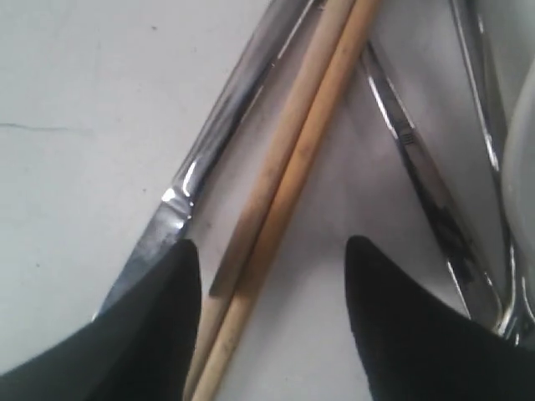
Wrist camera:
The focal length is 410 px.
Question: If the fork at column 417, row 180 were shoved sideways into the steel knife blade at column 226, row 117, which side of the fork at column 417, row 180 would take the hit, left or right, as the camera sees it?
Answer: Left

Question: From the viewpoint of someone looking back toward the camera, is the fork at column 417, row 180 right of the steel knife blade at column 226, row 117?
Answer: No

